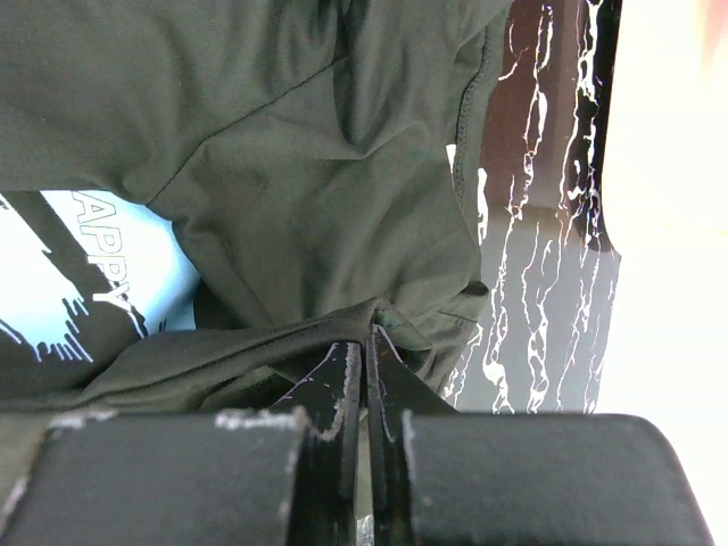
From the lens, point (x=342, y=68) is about 190 millimeters away.
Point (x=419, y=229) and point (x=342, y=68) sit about 85 millimeters from each other.
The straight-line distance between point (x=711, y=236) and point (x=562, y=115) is 176 millimeters.
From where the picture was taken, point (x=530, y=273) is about 336 millimeters away.
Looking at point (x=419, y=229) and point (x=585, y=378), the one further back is point (x=585, y=378).
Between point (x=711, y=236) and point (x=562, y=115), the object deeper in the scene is point (x=711, y=236).
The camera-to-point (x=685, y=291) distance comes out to 448 millimeters.
